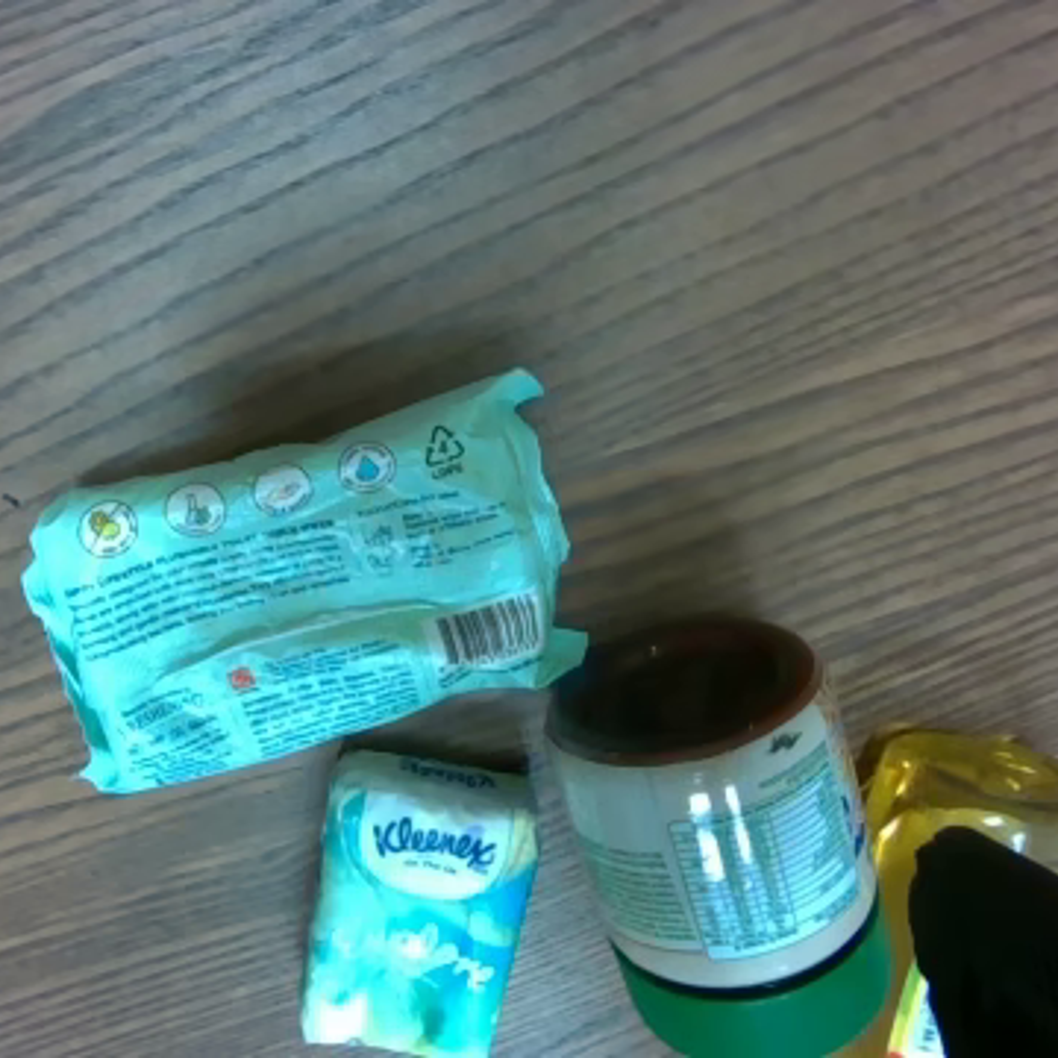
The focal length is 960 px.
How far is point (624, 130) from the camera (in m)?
0.220
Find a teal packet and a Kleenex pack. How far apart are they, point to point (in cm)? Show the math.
Teal packet: at (298, 615), depth ≈ 21.8 cm
Kleenex pack: at (421, 938), depth ≈ 23.7 cm
Gap in the image plane ≈ 8.7 cm
Depth gap = 23.7 - 21.8 = 1.9 cm
Straight-line distance = sqrt(gap in the image plane^2 + depth gap^2) = sqrt(8.7^2 + 1.9^2) = 8.9 cm
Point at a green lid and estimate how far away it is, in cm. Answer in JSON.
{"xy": [762, 1009], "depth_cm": 20.7}
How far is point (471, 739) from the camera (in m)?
0.257
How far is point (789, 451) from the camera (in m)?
0.243
